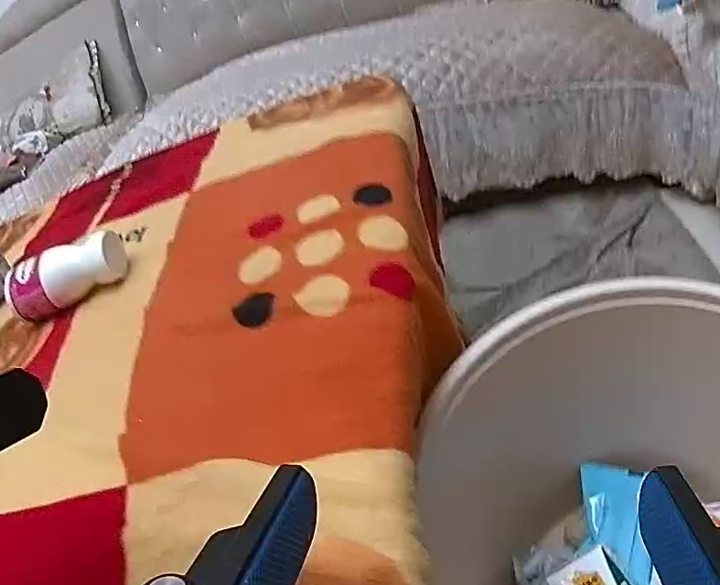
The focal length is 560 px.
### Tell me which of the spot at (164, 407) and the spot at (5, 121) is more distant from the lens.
The spot at (5, 121).

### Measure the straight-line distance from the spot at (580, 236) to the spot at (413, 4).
0.9 meters.

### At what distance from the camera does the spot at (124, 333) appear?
0.4 meters.

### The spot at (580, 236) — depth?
1.1 meters.

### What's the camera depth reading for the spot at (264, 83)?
1.2 meters.

